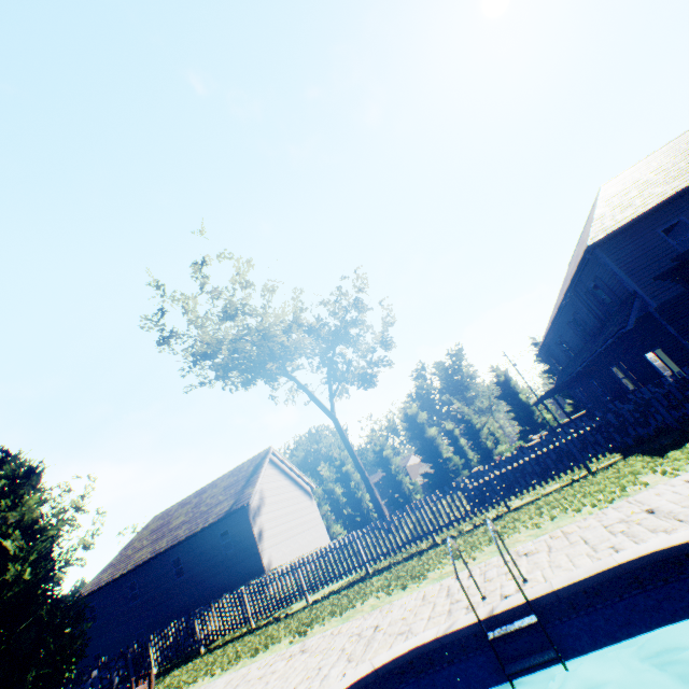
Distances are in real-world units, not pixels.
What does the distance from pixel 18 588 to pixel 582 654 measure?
20737 mm

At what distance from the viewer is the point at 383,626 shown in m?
6.24

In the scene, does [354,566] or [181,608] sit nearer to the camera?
[354,566]

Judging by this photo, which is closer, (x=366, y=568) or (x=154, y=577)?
(x=366, y=568)

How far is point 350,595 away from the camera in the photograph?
9930 millimetres

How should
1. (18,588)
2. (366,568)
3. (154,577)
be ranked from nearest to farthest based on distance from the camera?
(366,568), (18,588), (154,577)

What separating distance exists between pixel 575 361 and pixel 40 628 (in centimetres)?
3179

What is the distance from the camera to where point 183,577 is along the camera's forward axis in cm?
2655

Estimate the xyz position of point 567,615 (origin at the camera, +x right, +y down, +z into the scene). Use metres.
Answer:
(2.78, 3.37, 4.29)

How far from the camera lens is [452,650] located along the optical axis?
465cm

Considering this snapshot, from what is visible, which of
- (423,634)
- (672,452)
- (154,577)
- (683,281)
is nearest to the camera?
(423,634)

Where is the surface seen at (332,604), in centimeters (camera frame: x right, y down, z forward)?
(-36, 765, 1013)

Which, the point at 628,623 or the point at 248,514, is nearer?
the point at 628,623

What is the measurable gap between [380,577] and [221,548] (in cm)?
2045

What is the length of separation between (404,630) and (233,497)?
2558 centimetres

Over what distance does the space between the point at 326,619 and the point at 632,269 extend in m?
16.7

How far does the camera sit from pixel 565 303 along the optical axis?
2031cm

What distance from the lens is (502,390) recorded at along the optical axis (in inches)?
1538

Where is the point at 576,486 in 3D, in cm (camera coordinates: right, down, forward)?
(621, 379, 923)

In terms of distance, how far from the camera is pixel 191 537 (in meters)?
27.0

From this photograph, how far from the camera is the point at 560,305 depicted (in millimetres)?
20328

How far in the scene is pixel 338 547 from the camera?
1274cm

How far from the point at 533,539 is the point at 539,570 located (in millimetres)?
1692
